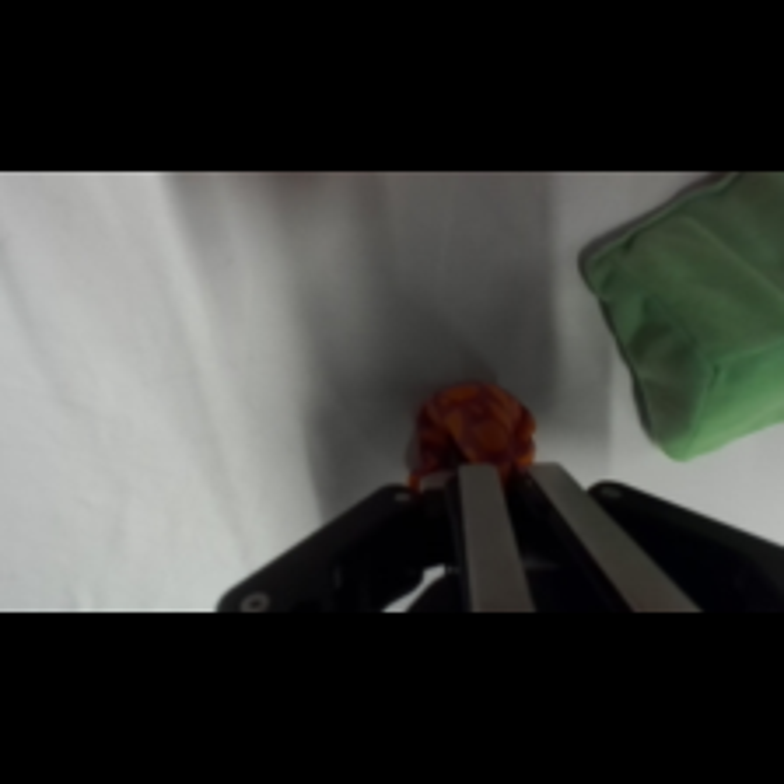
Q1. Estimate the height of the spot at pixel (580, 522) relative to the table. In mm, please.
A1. 94 mm

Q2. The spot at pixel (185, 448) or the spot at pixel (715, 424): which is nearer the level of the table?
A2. the spot at pixel (185, 448)

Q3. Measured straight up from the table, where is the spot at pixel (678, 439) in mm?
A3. 20 mm

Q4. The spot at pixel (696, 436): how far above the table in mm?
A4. 27 mm

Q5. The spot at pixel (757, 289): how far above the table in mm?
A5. 30 mm

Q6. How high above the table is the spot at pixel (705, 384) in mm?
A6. 36 mm

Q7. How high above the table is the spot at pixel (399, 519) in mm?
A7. 83 mm

